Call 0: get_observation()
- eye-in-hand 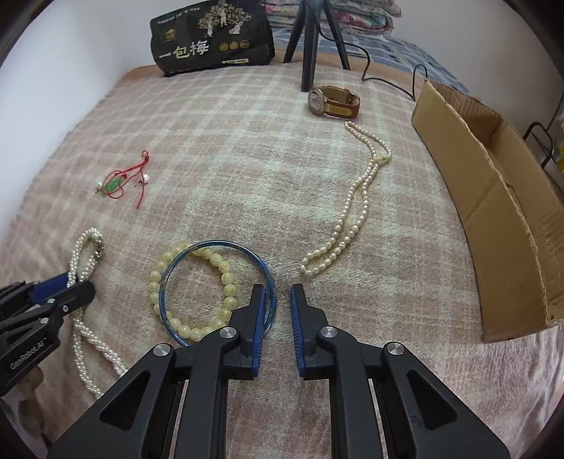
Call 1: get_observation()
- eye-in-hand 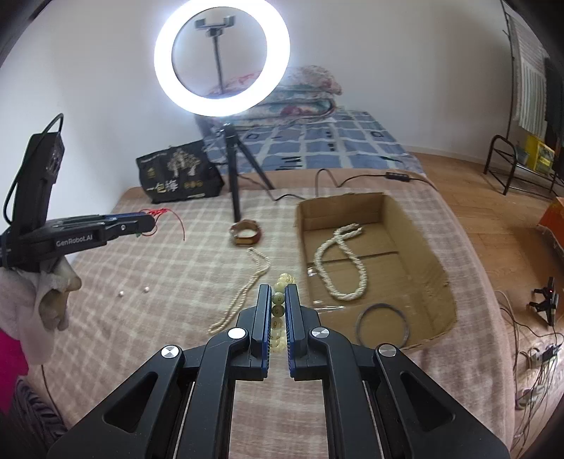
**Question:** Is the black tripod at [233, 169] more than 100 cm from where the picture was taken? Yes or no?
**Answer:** No.

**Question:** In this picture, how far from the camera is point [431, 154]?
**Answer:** 137.1 cm.

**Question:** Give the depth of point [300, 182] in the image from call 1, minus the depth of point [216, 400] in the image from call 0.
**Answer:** 48.3 cm.

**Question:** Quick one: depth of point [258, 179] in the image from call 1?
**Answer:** 57.0 cm.

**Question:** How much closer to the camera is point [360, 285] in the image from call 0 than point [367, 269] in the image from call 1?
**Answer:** 18.4 cm.

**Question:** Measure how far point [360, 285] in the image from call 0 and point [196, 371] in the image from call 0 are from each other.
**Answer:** 10.1 cm.

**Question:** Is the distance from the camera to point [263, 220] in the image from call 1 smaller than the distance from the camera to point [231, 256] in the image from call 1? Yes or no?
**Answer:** No.

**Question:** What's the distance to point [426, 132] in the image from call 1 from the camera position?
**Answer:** 127.5 cm.

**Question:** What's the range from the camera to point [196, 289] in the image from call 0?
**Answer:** 12.4 cm.

